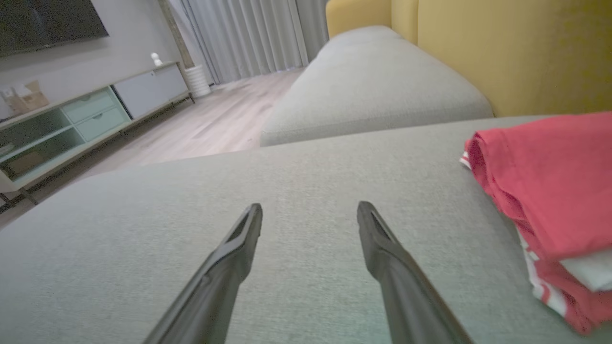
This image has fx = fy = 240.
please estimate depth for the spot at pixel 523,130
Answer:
Roughly 176 millimetres.
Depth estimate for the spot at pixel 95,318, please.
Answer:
Somewhere near 190 millimetres.
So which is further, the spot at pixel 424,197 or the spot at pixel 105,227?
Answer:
The spot at pixel 105,227 is more distant.
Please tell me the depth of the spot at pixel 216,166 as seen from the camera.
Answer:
377 millimetres or so.
